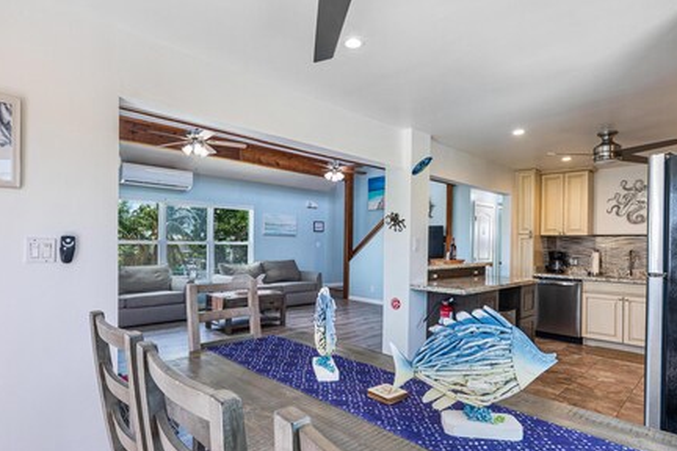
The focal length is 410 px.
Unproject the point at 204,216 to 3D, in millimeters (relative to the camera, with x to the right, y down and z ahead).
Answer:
(-2533, -140, 7850)

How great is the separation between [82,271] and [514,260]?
5.27 meters

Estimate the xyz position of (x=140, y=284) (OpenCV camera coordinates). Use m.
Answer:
(-2.98, 0.90, 6.20)

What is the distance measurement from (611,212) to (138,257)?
7257mm

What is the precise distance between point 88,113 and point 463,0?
190 centimetres

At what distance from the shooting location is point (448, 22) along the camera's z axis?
2141 mm

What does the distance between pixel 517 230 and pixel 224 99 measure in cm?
463

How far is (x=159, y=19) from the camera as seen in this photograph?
2.17 m

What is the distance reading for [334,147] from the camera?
136 inches

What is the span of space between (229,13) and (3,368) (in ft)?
6.42

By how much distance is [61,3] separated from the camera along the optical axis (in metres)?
2.05

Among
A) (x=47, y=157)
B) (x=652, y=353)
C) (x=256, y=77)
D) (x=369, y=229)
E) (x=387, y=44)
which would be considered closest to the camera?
(x=652, y=353)

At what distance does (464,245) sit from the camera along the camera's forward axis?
22.3ft

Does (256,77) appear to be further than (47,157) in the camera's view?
Yes

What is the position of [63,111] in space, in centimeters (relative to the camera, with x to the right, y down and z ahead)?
(-133, -54, 203)

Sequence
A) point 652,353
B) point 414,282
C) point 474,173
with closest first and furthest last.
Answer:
point 652,353
point 414,282
point 474,173

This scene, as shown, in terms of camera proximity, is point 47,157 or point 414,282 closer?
point 47,157

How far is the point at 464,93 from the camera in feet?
10.2

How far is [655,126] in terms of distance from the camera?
3.84 meters

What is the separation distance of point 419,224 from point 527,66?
6.01 ft

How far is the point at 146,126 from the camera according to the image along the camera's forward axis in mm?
5824

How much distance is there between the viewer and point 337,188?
31.2 ft

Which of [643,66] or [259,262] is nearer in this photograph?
[643,66]
